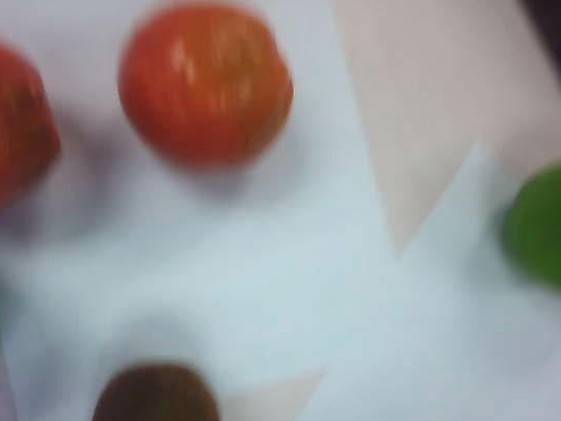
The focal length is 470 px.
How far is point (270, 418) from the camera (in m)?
0.250
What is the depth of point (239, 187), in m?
0.257
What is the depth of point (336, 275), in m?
0.264
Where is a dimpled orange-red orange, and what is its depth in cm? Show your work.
Location: (206, 87)
Edges: (120, 93), (290, 78)
Size in the image = sqrt((290 - 120)^2 + (93 - 78)^2) = 171 px
Physical size: about 7.3 cm
Depth = focal length * physical size / size in the image = 470 * 7.3 / 171 = 20.1 cm
